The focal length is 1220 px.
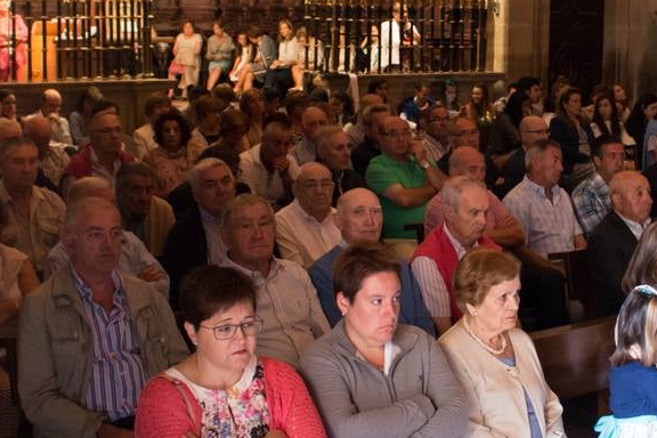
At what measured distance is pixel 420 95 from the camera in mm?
9617

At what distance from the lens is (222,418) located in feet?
9.91

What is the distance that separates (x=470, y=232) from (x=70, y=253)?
138 cm

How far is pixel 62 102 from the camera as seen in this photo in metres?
9.99

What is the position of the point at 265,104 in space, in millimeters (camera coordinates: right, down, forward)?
(-431, -794, 8550)

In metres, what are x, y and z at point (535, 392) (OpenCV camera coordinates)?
(0.58, 0.49, 3.43)

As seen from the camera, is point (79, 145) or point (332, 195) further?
point (79, 145)

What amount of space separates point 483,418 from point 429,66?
30.2 feet

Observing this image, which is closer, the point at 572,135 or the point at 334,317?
the point at 334,317

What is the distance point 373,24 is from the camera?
12062 mm

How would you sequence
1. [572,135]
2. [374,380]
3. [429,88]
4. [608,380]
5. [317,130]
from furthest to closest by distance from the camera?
[429,88] > [572,135] > [317,130] > [608,380] > [374,380]

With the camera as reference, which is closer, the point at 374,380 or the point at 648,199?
the point at 374,380

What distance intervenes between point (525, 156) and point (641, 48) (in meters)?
7.47

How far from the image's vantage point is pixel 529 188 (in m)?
5.81

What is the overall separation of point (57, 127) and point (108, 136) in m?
2.38

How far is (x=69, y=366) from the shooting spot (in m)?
3.62

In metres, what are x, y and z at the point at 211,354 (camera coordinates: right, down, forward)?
(-0.27, 0.32, 3.01)

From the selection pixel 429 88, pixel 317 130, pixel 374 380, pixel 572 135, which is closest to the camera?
pixel 374 380

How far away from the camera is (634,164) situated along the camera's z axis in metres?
8.52

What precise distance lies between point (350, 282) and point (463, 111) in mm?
5968

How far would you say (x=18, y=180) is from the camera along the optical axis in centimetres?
515

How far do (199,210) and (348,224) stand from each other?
0.78 m

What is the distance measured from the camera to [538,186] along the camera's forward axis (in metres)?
5.81
